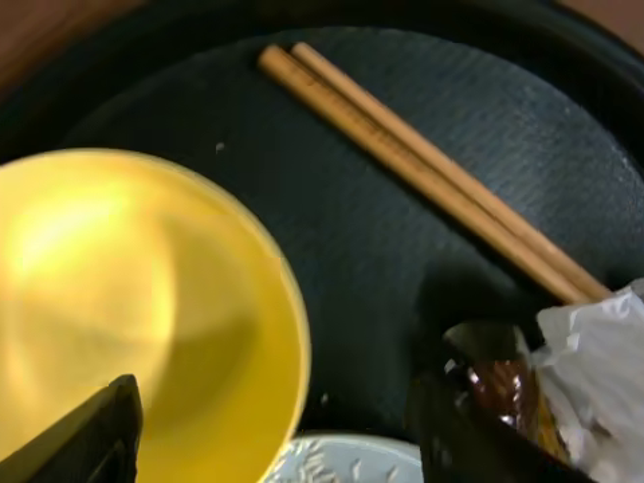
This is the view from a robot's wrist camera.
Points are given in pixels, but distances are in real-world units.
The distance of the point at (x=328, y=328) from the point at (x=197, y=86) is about 10.8 centimetres.
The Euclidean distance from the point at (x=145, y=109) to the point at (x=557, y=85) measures 16.4 centimetres.
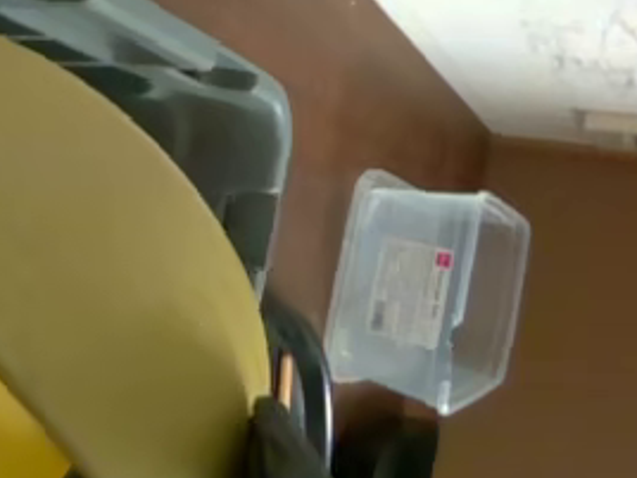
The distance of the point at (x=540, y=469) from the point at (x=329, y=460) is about 57.5 centimetres.
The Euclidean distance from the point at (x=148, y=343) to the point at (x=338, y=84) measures 53.7 centimetres.
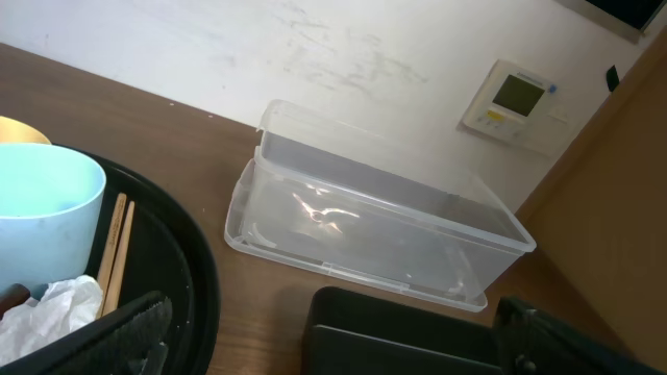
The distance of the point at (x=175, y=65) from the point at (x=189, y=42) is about 4.5 centimetres.
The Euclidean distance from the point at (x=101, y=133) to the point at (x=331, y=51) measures 35.3 centimetres.
